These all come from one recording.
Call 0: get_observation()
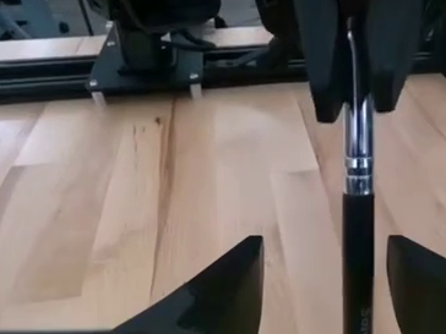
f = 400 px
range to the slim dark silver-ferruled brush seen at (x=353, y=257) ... 9.0 centimetres
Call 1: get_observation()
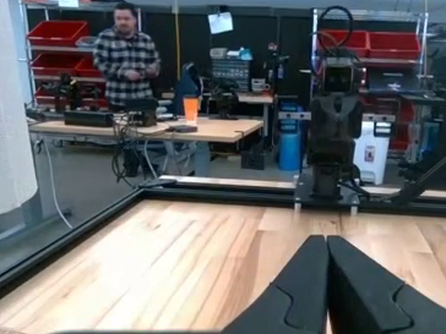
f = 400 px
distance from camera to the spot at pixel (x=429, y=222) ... 65.7 centimetres
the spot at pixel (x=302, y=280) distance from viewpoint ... 7.4 centimetres
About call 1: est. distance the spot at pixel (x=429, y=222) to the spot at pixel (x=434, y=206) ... 4.5 centimetres
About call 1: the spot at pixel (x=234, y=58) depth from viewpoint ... 438.4 centimetres
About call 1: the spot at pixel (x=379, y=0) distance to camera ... 426.4 centimetres
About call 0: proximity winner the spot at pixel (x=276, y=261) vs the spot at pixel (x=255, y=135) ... The spot at pixel (x=276, y=261)
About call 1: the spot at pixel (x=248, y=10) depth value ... 445.5 centimetres
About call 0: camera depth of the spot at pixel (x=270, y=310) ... 24.5 centimetres
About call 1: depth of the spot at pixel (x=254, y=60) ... 450.0 centimetres
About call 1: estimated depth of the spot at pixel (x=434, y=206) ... 68.4 centimetres
